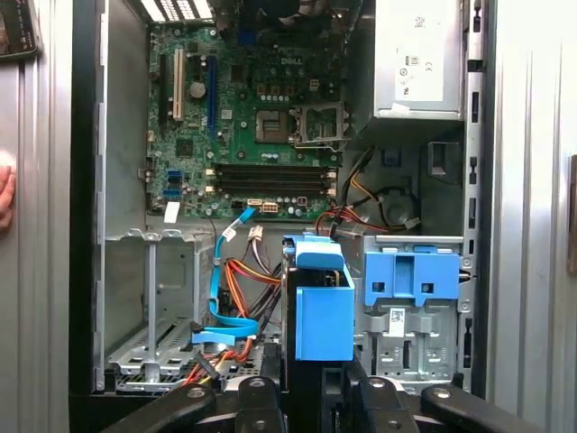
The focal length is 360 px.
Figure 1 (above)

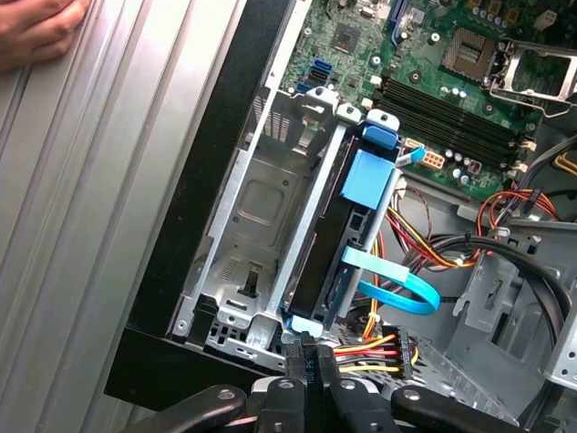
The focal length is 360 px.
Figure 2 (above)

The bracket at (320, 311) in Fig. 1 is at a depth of 5 in.
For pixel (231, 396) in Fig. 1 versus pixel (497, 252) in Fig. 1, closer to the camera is pixel (231, 396) in Fig. 1.
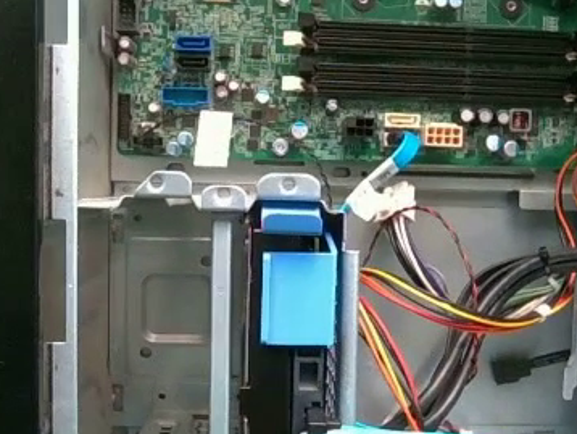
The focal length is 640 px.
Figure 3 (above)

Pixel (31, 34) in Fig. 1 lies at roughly 18 in from the camera.
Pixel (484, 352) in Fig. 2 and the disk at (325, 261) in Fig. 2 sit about 8 in from each other.
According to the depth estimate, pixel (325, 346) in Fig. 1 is 5 in from the camera.
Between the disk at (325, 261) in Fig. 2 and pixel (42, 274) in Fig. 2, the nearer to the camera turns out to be the disk at (325, 261) in Fig. 2.
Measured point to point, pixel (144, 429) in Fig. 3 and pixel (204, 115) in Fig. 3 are 6 in apart.
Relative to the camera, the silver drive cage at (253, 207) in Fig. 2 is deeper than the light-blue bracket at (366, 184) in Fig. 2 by 6 in.
